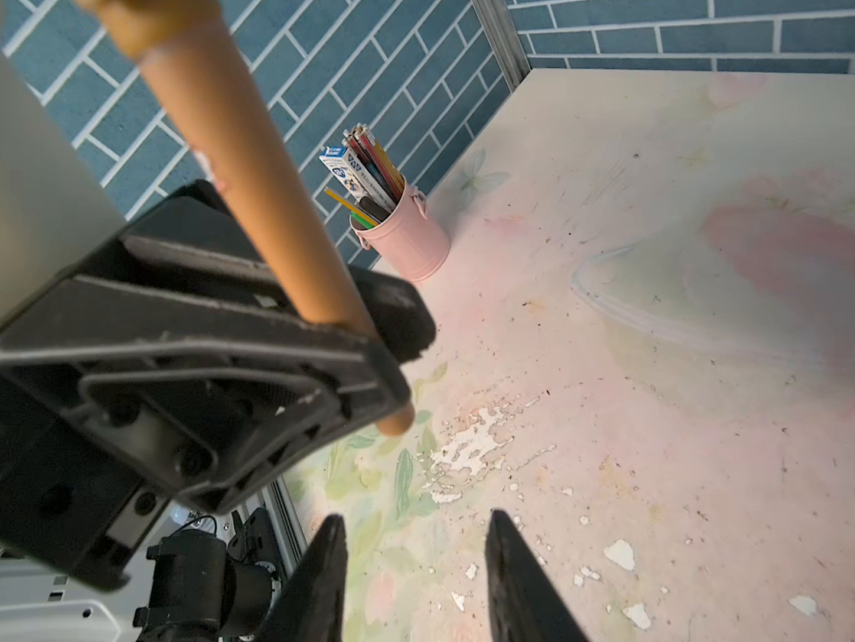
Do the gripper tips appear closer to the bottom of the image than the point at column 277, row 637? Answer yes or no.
No.

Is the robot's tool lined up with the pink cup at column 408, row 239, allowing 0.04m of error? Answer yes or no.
No.

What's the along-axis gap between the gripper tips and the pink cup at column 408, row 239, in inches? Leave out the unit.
17.0

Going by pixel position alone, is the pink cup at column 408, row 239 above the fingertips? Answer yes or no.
Yes.

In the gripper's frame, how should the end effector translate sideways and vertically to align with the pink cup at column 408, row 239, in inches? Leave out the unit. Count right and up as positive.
0.1, -3.0

